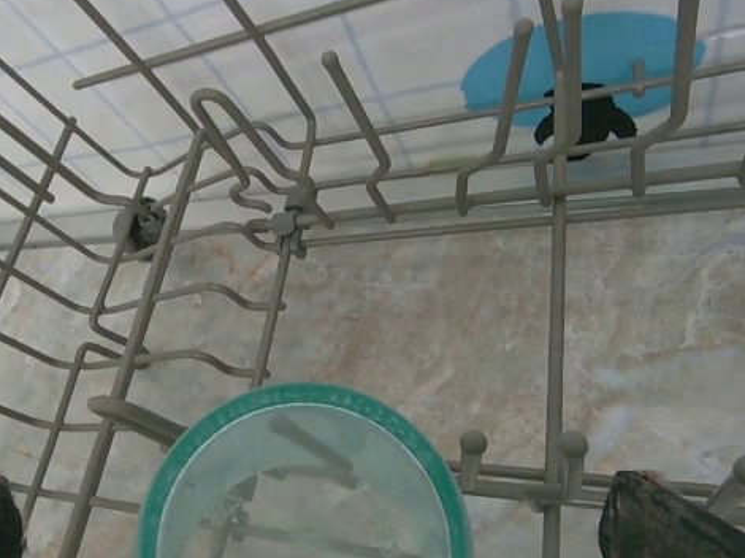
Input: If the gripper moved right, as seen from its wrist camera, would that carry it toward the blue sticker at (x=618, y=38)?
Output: yes
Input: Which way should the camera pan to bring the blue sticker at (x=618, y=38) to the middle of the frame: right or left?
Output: right
